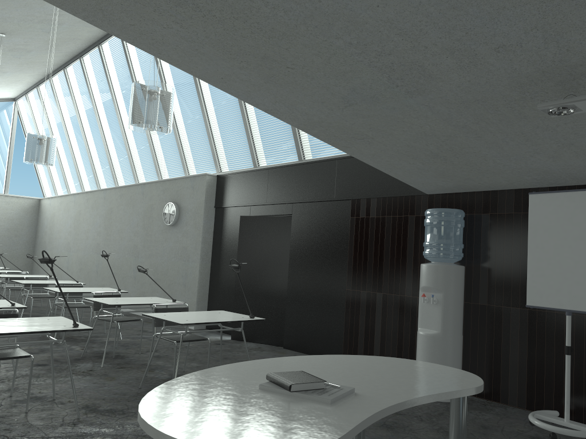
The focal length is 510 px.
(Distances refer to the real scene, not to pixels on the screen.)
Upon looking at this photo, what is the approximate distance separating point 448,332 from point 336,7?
3.26 metres

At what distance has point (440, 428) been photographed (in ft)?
12.8

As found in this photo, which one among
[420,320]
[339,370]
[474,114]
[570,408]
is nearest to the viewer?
[339,370]

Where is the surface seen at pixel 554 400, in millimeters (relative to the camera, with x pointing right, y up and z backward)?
(2241, -1554, -4353)

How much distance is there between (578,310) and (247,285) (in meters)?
4.44

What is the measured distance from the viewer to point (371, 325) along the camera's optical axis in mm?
5823

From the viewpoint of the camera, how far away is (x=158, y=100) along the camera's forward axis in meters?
4.14

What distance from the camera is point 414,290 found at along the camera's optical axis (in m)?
5.44

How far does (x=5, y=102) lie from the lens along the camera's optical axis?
14.4 meters

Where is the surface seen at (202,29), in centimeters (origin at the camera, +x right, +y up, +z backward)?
(-51, 109, -289)

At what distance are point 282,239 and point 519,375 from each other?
354cm

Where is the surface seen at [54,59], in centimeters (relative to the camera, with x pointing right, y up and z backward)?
(-519, 349, -1104)

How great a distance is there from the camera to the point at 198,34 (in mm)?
2950

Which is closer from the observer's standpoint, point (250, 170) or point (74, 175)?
point (250, 170)

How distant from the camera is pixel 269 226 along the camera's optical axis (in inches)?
285

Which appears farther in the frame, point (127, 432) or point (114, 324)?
point (114, 324)

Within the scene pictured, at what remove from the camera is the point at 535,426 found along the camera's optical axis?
4070mm

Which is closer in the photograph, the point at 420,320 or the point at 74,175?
the point at 420,320

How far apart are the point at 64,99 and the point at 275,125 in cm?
740

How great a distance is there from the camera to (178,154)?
9.22m

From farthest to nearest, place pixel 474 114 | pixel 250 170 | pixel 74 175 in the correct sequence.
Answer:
pixel 74 175 → pixel 250 170 → pixel 474 114

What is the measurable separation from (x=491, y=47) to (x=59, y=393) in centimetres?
414

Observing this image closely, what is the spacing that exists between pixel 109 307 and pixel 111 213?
515cm
